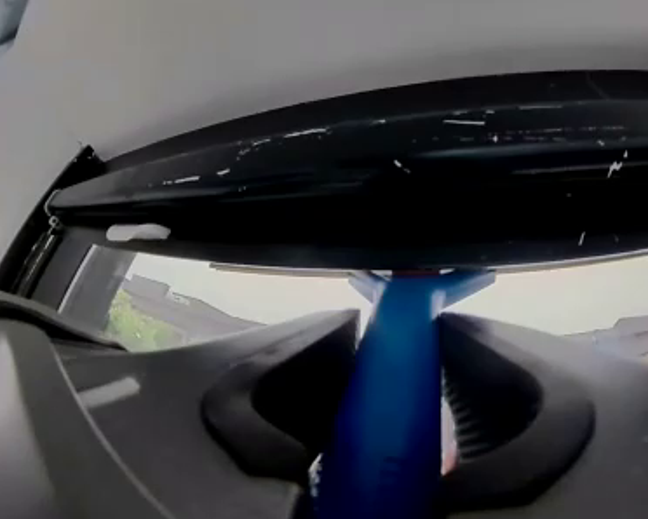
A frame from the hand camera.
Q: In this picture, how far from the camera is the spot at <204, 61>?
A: about 7.9 in
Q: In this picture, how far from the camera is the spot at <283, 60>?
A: about 7.2 in
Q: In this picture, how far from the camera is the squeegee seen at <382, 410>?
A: about 3.1 in
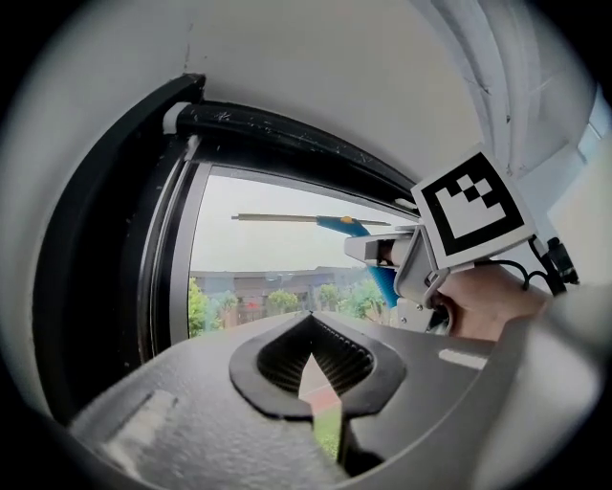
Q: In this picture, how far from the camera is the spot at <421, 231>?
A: about 3.5 in
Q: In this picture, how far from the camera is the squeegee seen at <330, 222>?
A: about 8.7 in
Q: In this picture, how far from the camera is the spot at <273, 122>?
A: about 5.2 in
